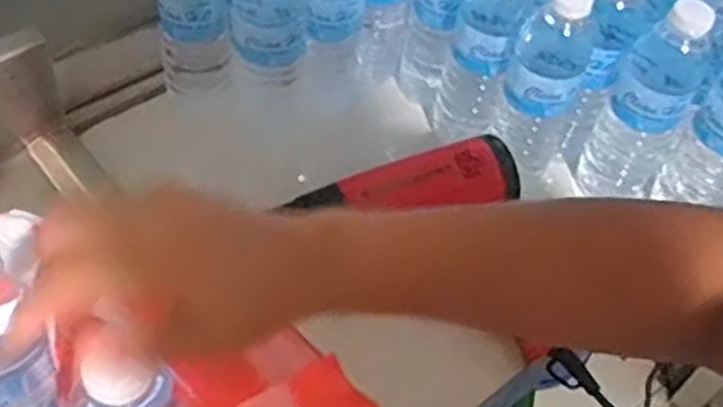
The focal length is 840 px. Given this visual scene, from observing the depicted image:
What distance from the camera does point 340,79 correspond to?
0.76 metres

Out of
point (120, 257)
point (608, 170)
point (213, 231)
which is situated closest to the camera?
point (120, 257)

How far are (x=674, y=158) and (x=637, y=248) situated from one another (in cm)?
37.0

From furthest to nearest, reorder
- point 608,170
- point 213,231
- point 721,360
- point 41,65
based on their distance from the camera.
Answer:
point 608,170 > point 41,65 > point 721,360 > point 213,231

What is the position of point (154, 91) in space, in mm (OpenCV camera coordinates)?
(-192, -104, 774)

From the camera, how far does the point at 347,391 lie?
387 mm

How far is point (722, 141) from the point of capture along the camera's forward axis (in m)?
0.67

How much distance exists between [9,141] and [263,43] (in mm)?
223

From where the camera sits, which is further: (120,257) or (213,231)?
(213,231)

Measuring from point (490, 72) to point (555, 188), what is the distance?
0.529ft

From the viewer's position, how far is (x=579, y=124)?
0.77m

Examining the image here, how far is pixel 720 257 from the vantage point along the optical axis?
15.55 inches

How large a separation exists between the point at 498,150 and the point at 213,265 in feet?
1.28

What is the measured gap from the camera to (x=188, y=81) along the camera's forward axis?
748mm

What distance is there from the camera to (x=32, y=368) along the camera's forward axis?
0.43m

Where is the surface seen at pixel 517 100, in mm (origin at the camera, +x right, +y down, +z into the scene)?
(127, -84, 687)

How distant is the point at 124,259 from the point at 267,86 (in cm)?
42.5

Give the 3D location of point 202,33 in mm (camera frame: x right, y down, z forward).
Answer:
(-132, -142, 695)

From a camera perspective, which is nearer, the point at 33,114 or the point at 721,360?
the point at 721,360

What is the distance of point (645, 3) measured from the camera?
688 millimetres

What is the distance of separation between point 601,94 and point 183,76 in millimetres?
365

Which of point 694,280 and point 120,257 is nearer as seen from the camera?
point 120,257

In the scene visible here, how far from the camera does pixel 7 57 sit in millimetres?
623
